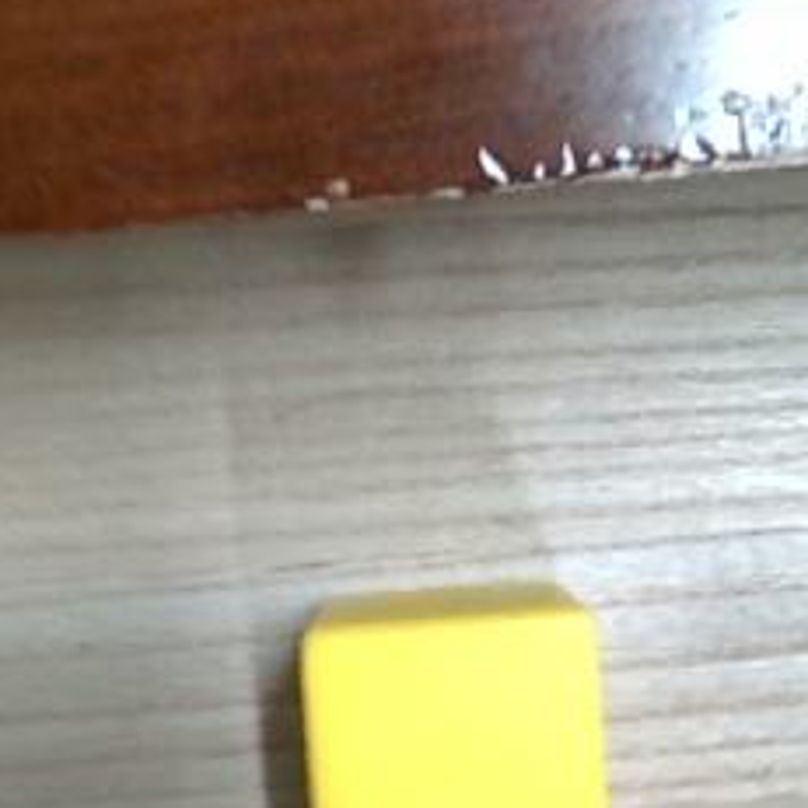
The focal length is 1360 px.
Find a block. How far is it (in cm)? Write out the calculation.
Position in the image: (452, 746)
Endpoints: (300, 759), (607, 736)
Size in the image = sqrt((607 - 300)**2 + (759 - 736)**2) = 308 px
Real size ~ 5.2 cm
Distance from the camera = focal length * real size / size in the image = 1360 * 5.2 / 308 = 23.0 cm
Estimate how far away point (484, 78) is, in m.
0.185
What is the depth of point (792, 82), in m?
0.186
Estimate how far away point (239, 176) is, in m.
0.186
